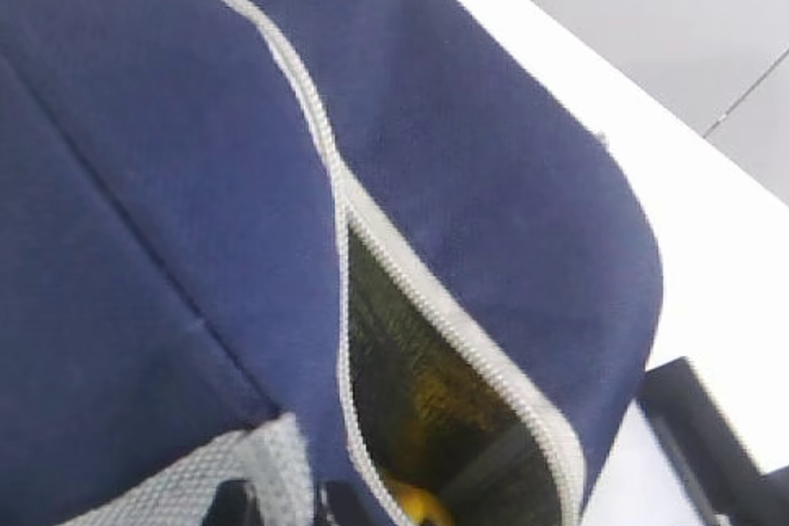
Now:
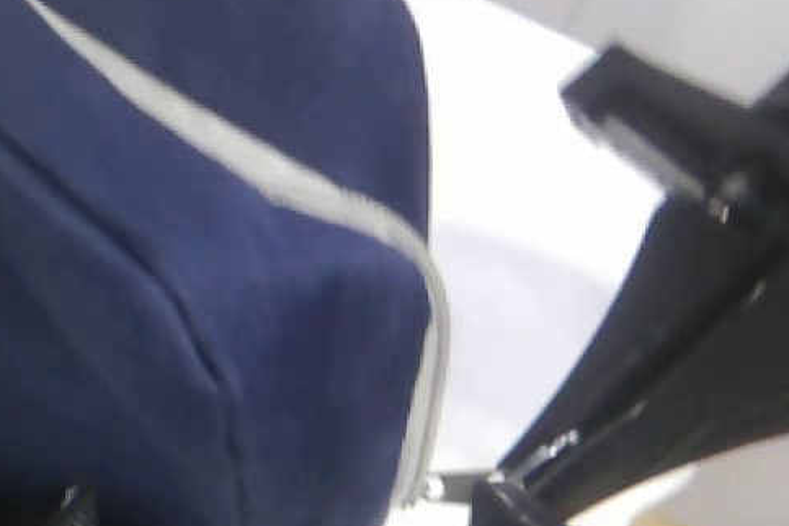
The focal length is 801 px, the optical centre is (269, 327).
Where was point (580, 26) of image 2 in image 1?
[724, 138]
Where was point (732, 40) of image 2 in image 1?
out of view
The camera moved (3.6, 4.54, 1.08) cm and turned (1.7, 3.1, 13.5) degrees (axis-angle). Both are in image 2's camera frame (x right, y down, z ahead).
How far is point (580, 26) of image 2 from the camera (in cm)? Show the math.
In image 1: (724, 138)
Lens distortion: small
With the camera's turn undone = (724, 138) rotated by (-1.7, -3.1, -13.5) degrees = (614, 75)
Parallax in y = 75 − 26 = 49 px
Pixels from centre = 75 − 327 = -252 px
Depth = (focal length × move down − pixels from centre × move ahead) ÷ parallax = (801 × 4.54 − (-252) × 1.08) ÷ 49 = (3636.54 − (-272.16)) ÷ 49 = 3908.7 ÷ 49 = 79.8 cm
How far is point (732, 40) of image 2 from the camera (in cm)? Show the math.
In image 1: out of view, so can't triangulate
Depth by eye ≈ 74.4 cm
